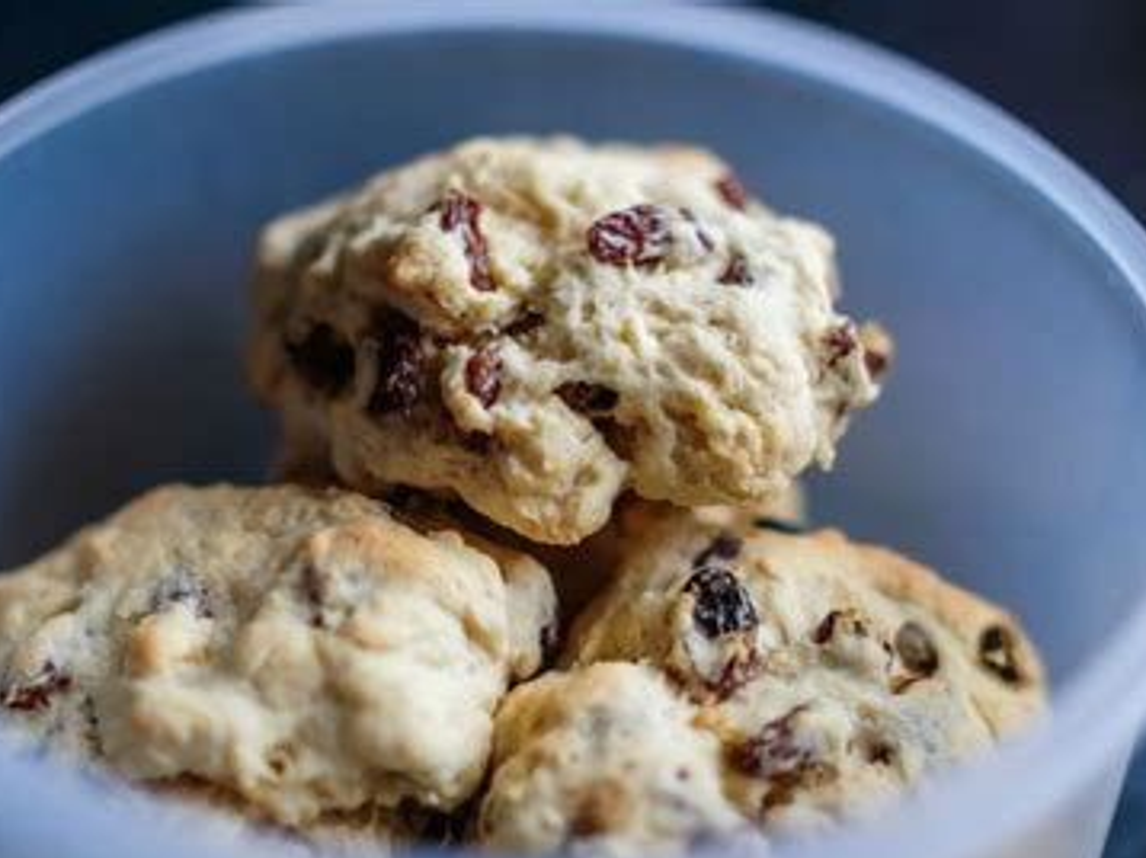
The estimated length of the raisin scone at (558, 331) is 2.6 inches.
At full length, the raisin at (468, 235) measures close to 0.4 inches.
The real-world distance between the raisin scone at (558, 331) and the raisin at (468, 235) is approximately 0.6 inches.
